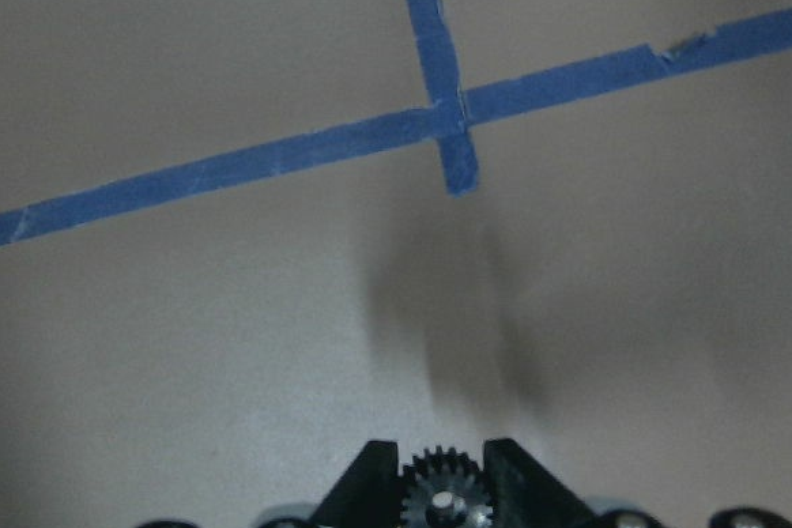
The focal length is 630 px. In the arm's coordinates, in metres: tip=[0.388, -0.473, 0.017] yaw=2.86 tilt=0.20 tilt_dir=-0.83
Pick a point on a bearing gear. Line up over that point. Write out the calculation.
Bearing gear: pixel (445, 504)
Going straight down, the gripper lands at: (446, 441)
Offset right in the picture ≈ 0.003 m
Offset up in the picture ≈ 0.000 m
Picture right, in the arm's axes = (cos(yaw), sin(yaw)) = (cos(2.86), sin(2.86)) = (-0.961, 0.278)
Picture up, in the arm's axes = (-sin(yaw), cos(yaw)) = (-0.278, -0.961)
Move = offset right × picture right + offset up × picture up = 0.003 × (-0.961, 0.278) + 0.000 × (-0.278, -0.961) = (-0.003, 0.001) m
Target = tip + move = (0.388, -0.473) + (-0.003, 0.001) = (0.385, -0.472) m
Distance to move = √((-0.003)² + 0.001²) = 0.003 m
Lined up before the move (within 0.02 m)? 0.003 < 0.02, so yes
